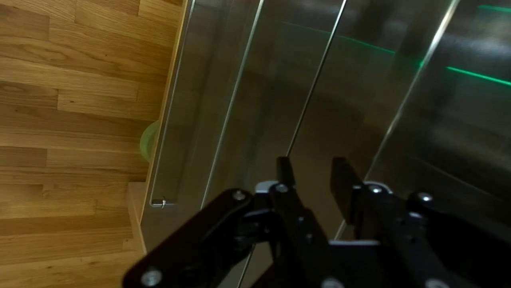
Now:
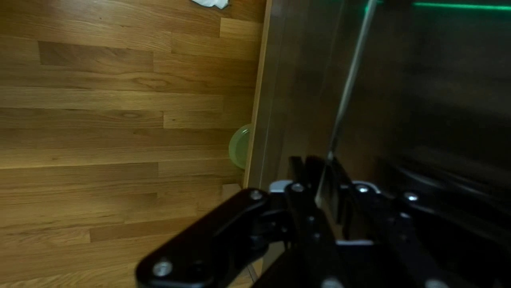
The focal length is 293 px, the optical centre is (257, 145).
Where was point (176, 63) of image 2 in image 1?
[80, 35]
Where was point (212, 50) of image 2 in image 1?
[128, 29]
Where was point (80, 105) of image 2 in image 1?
out of view
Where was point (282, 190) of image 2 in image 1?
on the gripper
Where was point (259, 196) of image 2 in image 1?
on the gripper
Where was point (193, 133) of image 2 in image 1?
[96, 120]
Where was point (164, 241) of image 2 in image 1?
[49, 241]
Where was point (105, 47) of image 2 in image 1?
out of view
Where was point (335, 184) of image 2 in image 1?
on the gripper
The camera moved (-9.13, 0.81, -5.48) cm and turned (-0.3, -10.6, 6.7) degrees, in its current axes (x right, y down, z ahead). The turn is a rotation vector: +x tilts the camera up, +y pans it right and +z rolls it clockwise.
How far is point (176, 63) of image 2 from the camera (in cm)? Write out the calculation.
Match in image 1: (80, 35)
Lens distortion: small
With the camera's turn undone = (80, 35) rotated by (0.3, 10.6, -6.7) degrees = (137, 60)
Disparity in x = 137 − 176 = -39 px
Pixels from centre = 137 − 257 = -120 px
Depth = (focal length × move right − pixels from centre × move ahead) / disparity = (293 × (-9.13) − (-120) × (-5.48)) / (-39) = (-2675.09 − 657.6) / (-39) = -3332.69 / (-39) = 85.5 cm
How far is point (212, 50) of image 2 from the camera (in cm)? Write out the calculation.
Match in image 1: (128, 29)
Lens distortion: small
With the camera's turn undone = (128, 29) rotated by (0.3, 10.6, -6.7) degrees = (177, 47)
Disparity in x = 177 − 212 = -35 px
Pixels from centre = 177 − 257 = -80 px
Depth = (focal length × move right − pixels from centre × move ahead) / disparity = (293 × (-9.13) − (-80) × (-5.48)) / (-35) = (-2675.09 − 438.4) / (-35) = -3113.49 / (-35) = 89.0 cm
